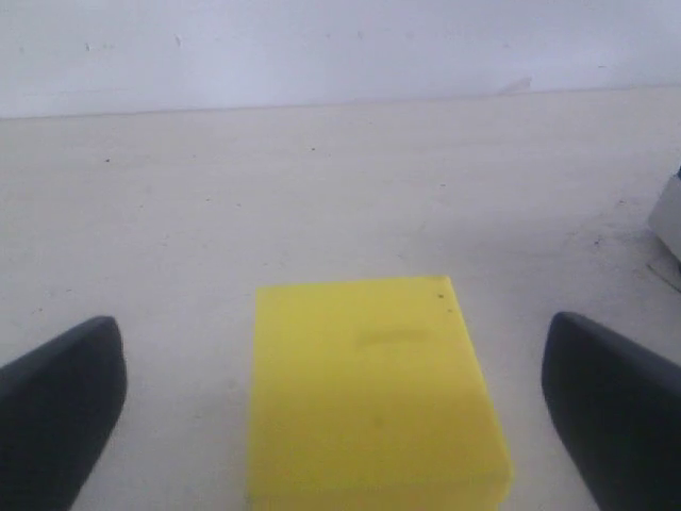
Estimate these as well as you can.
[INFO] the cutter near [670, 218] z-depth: 24.8 cm
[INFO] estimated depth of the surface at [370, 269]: 25.0 cm
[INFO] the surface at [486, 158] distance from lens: 31.9 cm
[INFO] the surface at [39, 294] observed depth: 24.0 cm
